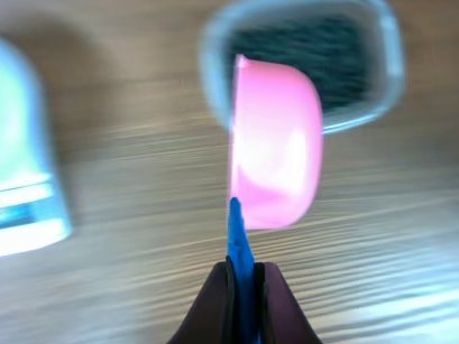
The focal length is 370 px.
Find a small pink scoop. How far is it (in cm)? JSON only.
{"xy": [277, 126], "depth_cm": 12.9}
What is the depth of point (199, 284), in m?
0.381
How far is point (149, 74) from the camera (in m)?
0.362
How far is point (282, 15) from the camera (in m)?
0.314
